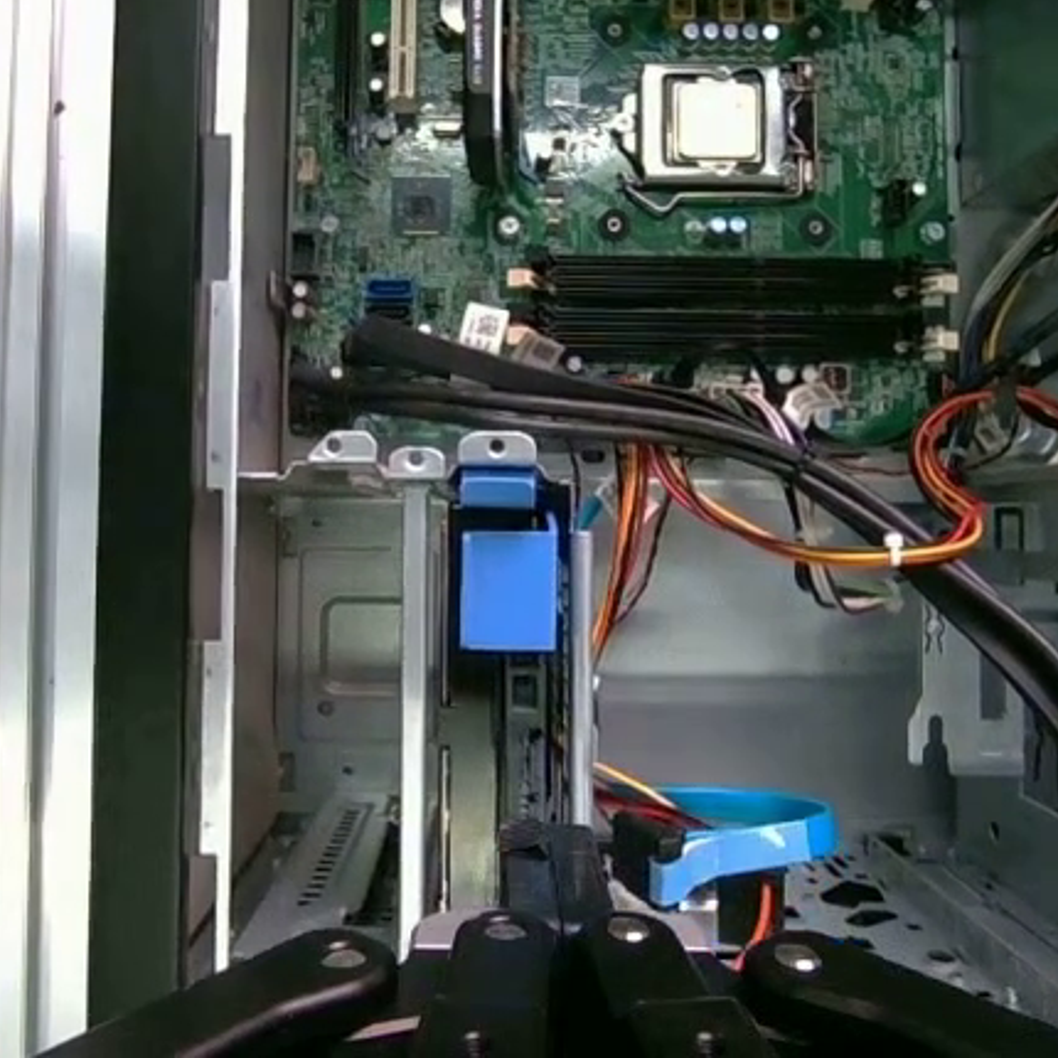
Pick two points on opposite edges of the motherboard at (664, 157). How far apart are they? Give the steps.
Actual size: about 24.4 cm
Opposite edges: (296, 157), (948, 157)
Size in the image = 948 - 296 = 652 px
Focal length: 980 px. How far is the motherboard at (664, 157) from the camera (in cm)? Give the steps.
Distance = focal length * actual size / size in the image = 980 * 24.4 / 652 = 36.7 cm
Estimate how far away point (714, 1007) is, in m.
0.09
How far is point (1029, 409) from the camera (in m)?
0.32
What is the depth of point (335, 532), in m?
0.37
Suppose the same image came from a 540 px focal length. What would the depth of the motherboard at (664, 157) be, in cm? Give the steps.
Distance = focal length * actual size / size in the image = 540 * 24.4 / 652 = 20.2 cm
